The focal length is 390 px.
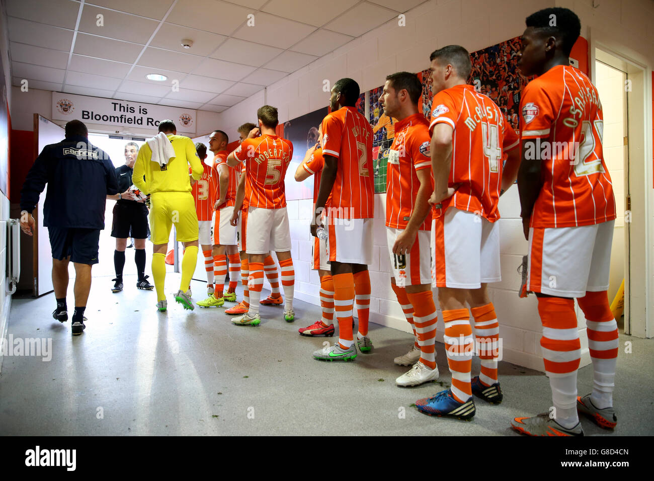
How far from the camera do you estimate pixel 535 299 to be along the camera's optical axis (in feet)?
7.97

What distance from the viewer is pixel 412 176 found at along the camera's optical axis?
215cm

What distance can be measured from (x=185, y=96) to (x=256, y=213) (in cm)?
368

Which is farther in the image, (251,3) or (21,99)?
(21,99)

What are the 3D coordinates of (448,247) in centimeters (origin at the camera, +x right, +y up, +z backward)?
(52, -3, -169)

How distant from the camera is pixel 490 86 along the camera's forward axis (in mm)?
2668

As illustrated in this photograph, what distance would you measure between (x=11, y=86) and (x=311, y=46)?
13.8 feet

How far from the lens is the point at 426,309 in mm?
2164

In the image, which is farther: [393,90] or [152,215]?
[152,215]

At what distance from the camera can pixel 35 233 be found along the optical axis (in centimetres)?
476

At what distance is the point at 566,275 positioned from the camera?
145 cm

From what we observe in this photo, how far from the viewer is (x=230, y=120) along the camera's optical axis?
667 cm

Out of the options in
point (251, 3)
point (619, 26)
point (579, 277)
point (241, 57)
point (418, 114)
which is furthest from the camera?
point (241, 57)

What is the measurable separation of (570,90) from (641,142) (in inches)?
86.1

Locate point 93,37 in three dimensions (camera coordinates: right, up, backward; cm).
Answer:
(-236, 205, -400)

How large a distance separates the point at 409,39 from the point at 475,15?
67 centimetres

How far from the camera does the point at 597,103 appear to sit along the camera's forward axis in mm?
1565

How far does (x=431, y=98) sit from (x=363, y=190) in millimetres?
1044

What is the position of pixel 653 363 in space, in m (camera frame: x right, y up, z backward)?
(2.07, -0.78, -2.51)

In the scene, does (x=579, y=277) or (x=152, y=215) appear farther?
(x=152, y=215)

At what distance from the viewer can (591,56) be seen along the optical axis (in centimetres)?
249

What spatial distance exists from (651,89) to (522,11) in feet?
4.74

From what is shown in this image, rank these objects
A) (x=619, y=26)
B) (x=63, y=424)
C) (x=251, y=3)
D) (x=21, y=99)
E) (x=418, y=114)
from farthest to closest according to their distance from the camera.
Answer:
(x=21, y=99)
(x=251, y=3)
(x=619, y=26)
(x=418, y=114)
(x=63, y=424)
